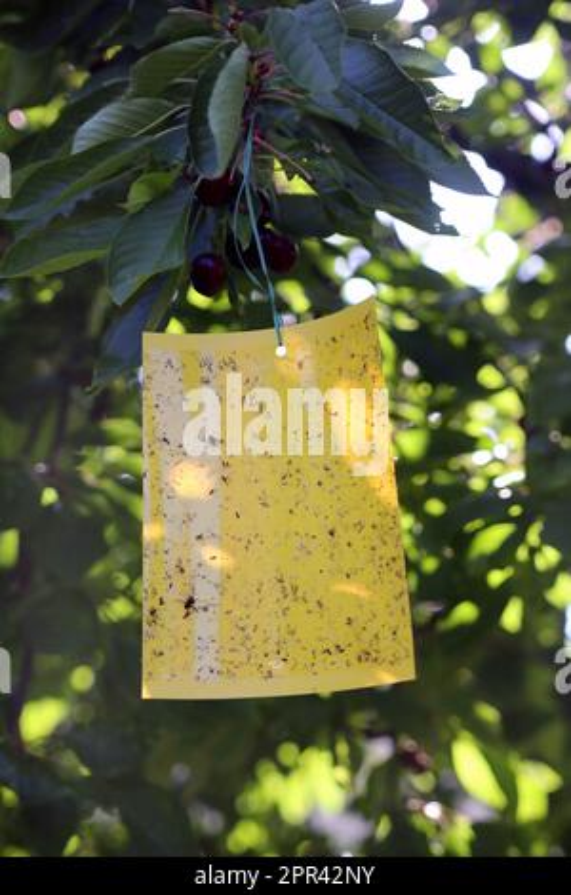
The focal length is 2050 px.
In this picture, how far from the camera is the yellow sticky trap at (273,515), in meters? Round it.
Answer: 1.26
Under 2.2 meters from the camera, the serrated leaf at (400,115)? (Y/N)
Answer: Y
